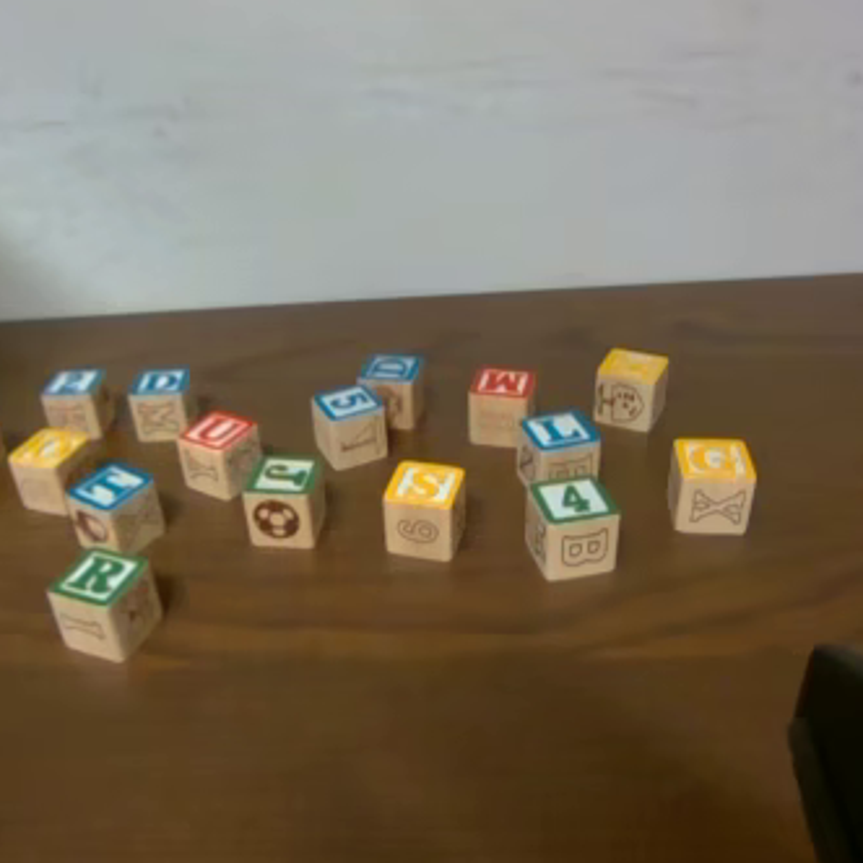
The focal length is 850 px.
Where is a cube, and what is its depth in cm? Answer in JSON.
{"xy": [427, 484], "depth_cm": 36.3}
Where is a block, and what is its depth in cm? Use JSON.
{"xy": [105, 596], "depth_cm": 32.0}
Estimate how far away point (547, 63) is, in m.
0.53
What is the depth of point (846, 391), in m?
0.46
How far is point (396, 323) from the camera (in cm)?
58.0
